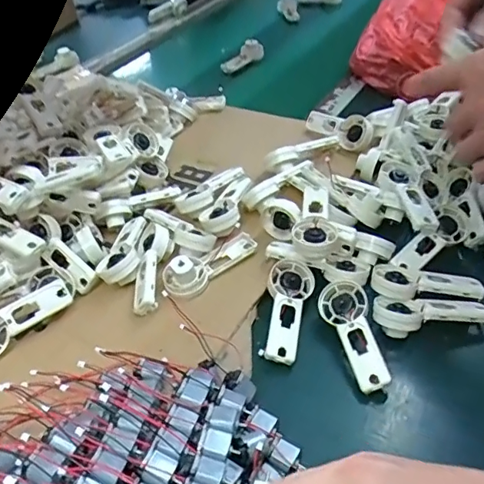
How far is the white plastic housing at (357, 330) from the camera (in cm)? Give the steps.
Edges: (334, 281), (372, 393)
Actual size ≈ 9.4 cm
Apparent size = √((372 - 334)² + (393 - 281)²) = 118 px
Focal length ≈ 500 px
Depth = focal length · actual size / apparent size = 500 · 9.4 / 118 = 39.8 cm
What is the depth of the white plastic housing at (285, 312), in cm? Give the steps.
Edges: (297, 260), (270, 360)
Actual size ≈ 8.7 cm
Apparent size = √((297 - 270)² + (360 - 260)²) = 104 px
Depth = focal length · actual size / apparent size = 500 · 8.7 / 104 = 41.8 cm
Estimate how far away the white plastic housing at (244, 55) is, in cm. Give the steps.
Edges: (226, 74), (260, 42)
Actual size ≈ 7.6 cm
Apparent size = √((260 - 226)² + (74 - 42)²) = 47 px
Depth = focal length · actual size / apparent size = 500 · 7.6 / 47 = 80.9 cm
